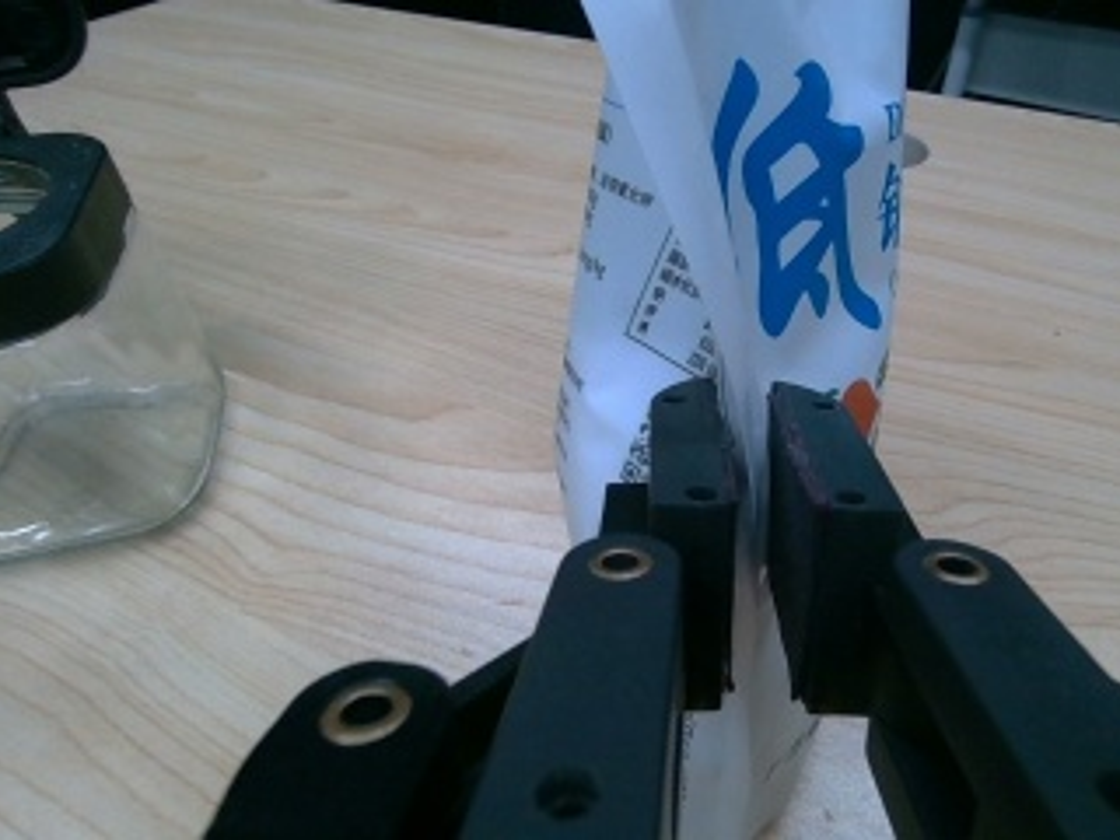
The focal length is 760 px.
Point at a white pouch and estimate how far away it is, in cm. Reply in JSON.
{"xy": [754, 103], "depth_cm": 10.0}
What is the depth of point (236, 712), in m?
0.166
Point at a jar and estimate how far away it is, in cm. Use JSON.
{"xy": [78, 376], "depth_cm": 21.6}
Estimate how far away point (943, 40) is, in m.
1.510
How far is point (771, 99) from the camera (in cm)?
10.1
